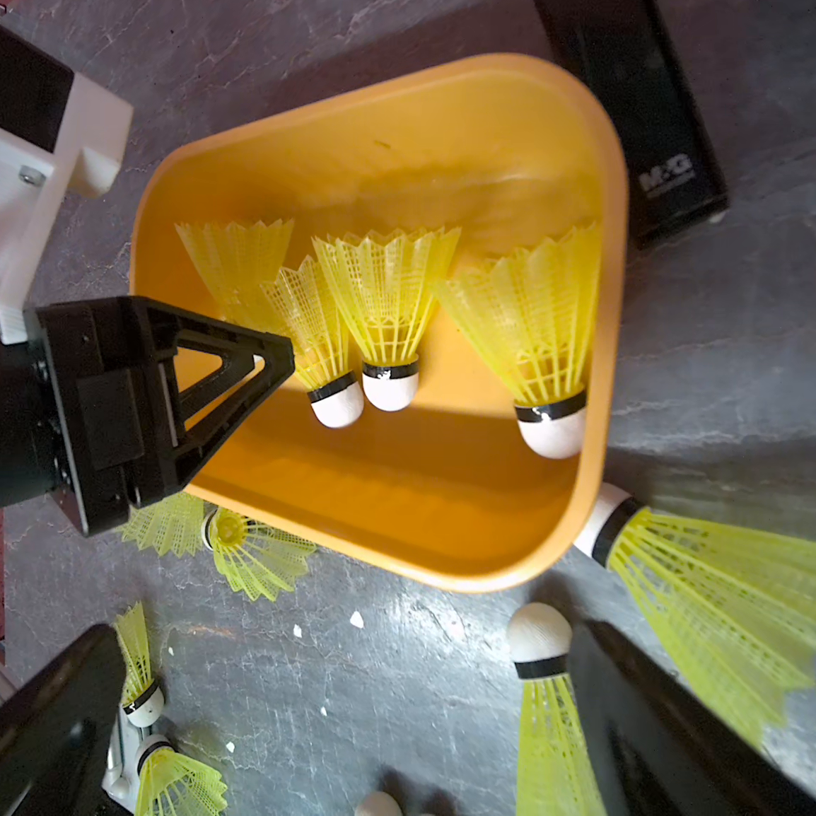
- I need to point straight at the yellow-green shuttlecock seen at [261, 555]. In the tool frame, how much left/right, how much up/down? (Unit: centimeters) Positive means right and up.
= [-5.1, -12.3]
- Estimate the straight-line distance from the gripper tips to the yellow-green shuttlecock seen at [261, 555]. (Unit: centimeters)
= 19.8
